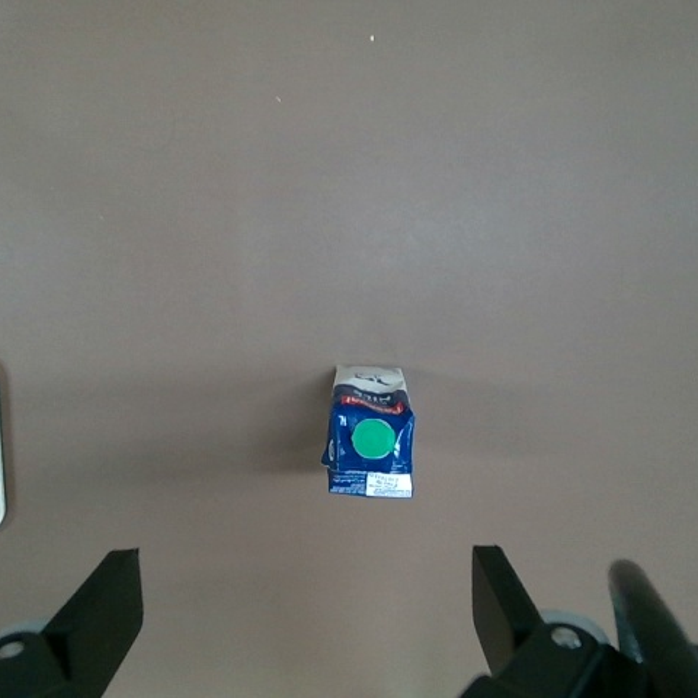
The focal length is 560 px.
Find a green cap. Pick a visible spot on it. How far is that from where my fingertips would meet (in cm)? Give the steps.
Where the fingertips would meet: at (306, 556), depth ≈ 16.4 cm
Green cap: at (374, 436), depth ≈ 45.2 cm
Ahead = object depth − fingertip depth = 45.2 − 16.4 = 28.8 cm
Right of the fingertips ≈ 3.5 cm
Down from the fingertips ≈ 0.9 cm
Distance = √(ahead² + right² + down²) = √(28.8² + 3.5² + 0.9²) = 29.0 cm
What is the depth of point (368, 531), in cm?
67.5
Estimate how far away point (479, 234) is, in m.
0.637
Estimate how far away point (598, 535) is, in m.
0.676
